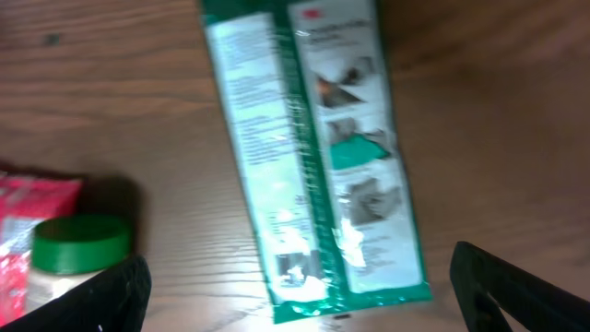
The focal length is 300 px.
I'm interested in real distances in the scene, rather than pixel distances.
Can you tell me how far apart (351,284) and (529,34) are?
249mm

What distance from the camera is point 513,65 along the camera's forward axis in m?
0.240

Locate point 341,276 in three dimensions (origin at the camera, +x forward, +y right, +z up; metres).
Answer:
(0.251, 0.041, -0.094)

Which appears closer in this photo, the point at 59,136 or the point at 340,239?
the point at 340,239

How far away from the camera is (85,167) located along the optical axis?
10.59 inches

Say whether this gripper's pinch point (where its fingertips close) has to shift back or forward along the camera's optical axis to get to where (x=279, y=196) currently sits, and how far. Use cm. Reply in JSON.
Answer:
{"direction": "forward", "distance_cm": 15.2}

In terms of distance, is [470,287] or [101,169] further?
[101,169]

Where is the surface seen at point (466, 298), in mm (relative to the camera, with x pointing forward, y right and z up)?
(88, 52, -40)

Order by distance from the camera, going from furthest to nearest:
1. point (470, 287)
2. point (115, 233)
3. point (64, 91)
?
point (64, 91) → point (115, 233) → point (470, 287)

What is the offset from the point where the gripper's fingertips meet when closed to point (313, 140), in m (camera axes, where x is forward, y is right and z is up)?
(0.143, 0.017, 0.054)

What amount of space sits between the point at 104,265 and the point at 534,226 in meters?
0.352

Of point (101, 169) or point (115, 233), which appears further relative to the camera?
point (101, 169)

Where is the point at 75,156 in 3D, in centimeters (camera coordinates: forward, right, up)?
(26.8, -19.7, 0.7)

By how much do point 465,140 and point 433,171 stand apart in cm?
3.6

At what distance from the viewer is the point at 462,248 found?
0.292ft

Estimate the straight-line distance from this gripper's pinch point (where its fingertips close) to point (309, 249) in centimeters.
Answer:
15.9

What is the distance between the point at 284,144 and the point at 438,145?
12.9 cm

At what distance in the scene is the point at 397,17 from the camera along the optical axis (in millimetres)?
241

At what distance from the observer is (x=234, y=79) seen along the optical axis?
24.0cm

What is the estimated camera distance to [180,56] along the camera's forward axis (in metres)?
0.254

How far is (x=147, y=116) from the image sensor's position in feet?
0.856

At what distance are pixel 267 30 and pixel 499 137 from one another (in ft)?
0.684

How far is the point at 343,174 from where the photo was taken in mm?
238

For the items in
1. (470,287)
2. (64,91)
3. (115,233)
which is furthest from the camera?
(64,91)

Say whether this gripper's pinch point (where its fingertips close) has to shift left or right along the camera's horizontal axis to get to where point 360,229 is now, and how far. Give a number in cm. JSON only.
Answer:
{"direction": "right", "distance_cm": 5.6}

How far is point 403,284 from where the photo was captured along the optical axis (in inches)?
9.88

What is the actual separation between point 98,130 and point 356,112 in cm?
22.5
